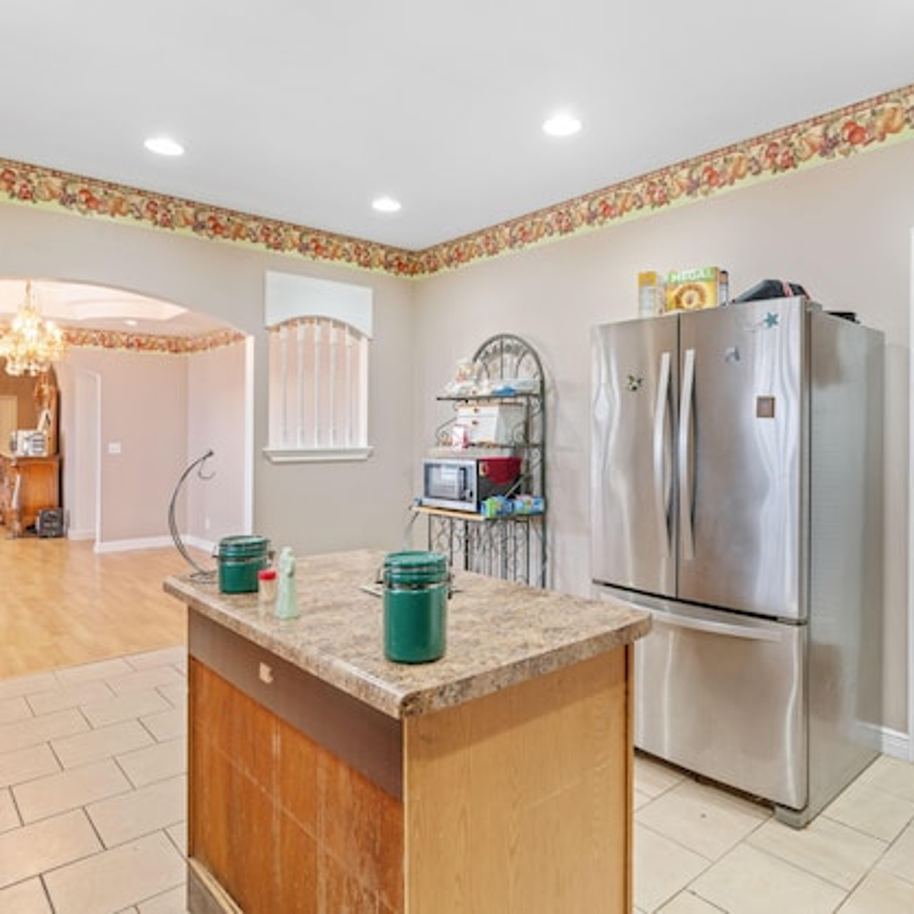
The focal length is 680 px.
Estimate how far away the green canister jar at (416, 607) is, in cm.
127.1
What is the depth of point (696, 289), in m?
3.068
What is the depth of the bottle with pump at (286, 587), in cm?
160.6
